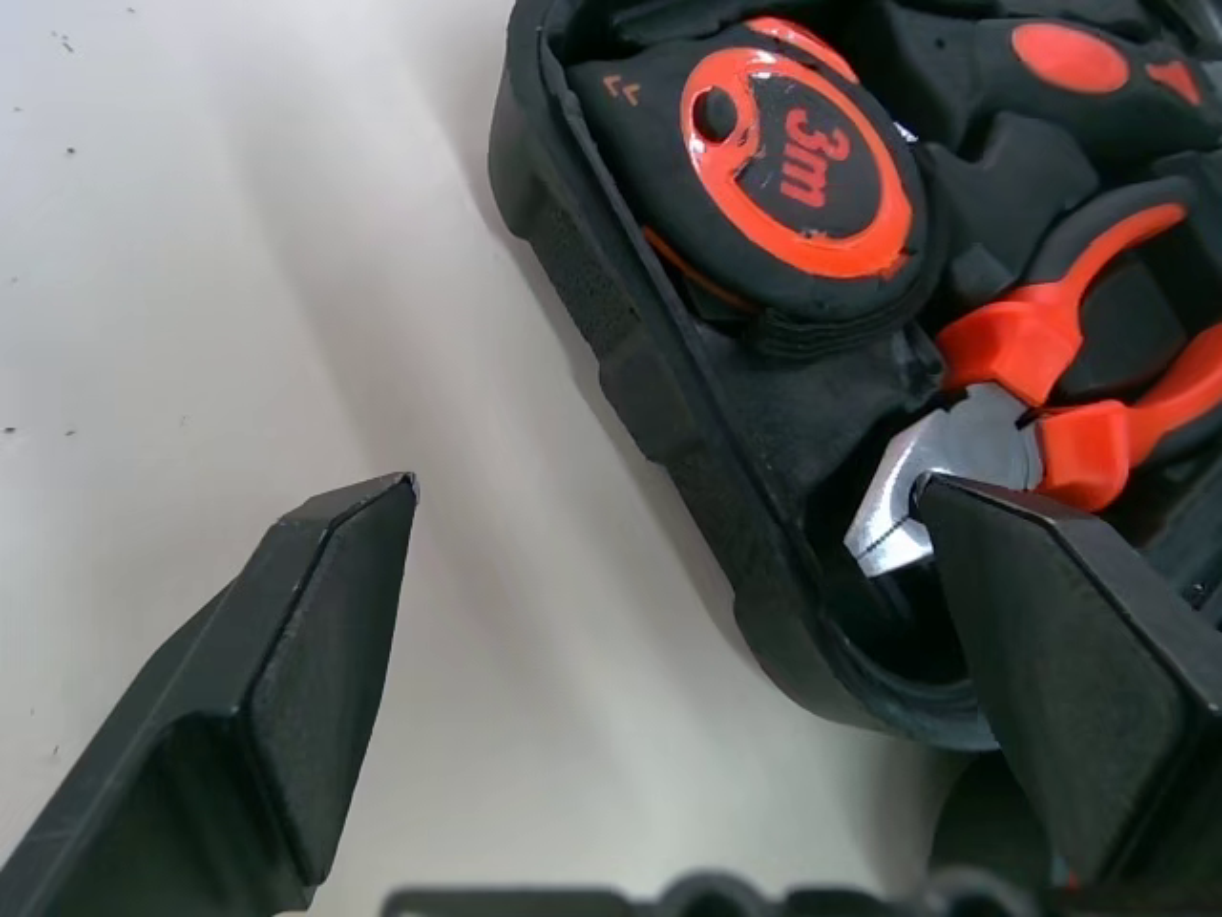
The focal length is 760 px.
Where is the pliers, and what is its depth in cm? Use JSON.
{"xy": [1007, 352], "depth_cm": 14.0}
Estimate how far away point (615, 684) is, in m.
0.125
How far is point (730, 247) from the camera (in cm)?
11.7
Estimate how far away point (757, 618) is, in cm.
12.1
